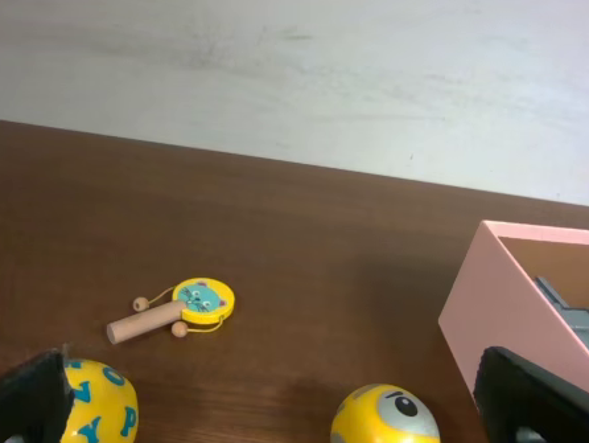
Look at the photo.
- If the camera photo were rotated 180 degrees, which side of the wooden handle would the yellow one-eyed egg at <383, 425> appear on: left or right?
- Left
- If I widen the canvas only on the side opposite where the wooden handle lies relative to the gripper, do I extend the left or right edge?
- Right
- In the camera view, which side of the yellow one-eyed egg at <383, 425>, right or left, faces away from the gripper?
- Right
